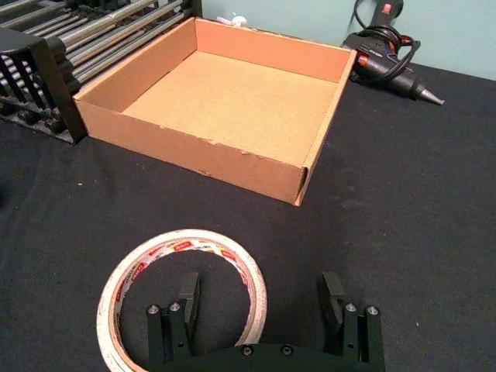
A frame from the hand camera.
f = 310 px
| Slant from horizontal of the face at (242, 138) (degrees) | 0 |
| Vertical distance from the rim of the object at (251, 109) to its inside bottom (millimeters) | 38 |
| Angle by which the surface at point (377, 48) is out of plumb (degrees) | 64 |
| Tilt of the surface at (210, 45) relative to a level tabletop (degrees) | 88 |
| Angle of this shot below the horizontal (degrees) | 48 |
